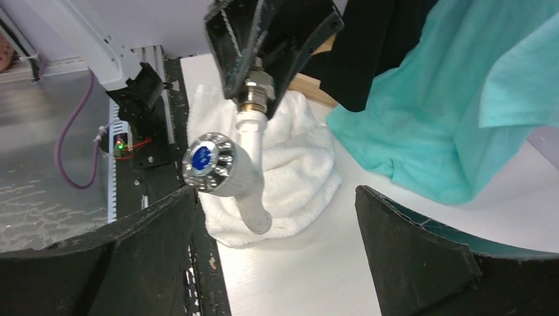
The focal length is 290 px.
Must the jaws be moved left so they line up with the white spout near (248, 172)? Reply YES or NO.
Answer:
YES.
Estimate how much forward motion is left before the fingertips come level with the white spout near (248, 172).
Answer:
0.031 m.
